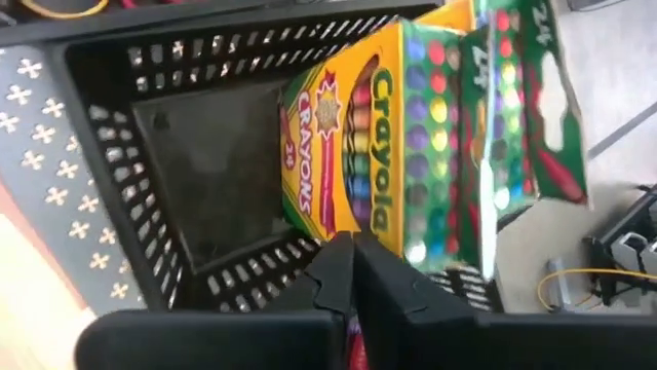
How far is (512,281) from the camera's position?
1.834 metres

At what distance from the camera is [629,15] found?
219.0 cm

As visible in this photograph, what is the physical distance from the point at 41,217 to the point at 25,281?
0.027m

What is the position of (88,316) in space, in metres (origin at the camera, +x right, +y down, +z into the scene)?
(-0.103, 0.056, 0.142)

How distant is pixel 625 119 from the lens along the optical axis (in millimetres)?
2270

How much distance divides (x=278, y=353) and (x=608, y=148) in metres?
2.908

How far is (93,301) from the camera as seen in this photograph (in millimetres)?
142

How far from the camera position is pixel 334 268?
0.250ft

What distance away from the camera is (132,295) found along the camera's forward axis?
14.7 centimetres

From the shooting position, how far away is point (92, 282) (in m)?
0.141

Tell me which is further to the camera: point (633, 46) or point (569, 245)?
point (633, 46)

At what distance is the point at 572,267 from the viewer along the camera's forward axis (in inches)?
82.95

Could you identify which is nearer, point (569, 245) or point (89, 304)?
point (89, 304)

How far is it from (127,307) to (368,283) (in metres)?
0.122

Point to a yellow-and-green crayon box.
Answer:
(349, 154)

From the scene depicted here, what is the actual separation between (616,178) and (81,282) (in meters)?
3.034

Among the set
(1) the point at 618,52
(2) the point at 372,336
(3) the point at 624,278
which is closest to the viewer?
(2) the point at 372,336

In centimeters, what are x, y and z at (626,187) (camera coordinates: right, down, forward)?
(216.4, 0.4, 235.8)
